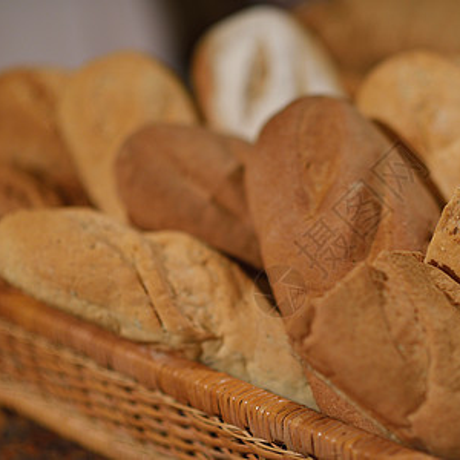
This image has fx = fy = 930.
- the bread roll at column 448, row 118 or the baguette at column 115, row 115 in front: the bread roll
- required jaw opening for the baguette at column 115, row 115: 8.9 cm
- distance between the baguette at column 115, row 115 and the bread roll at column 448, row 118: 24.0 cm
